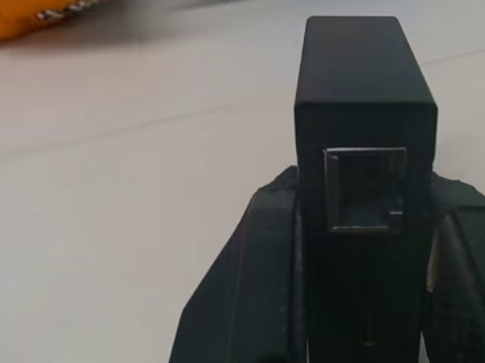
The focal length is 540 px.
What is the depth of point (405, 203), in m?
0.078
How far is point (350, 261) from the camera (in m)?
0.081
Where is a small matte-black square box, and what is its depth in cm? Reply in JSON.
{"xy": [364, 147], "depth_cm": 7.7}
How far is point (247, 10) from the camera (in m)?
0.259
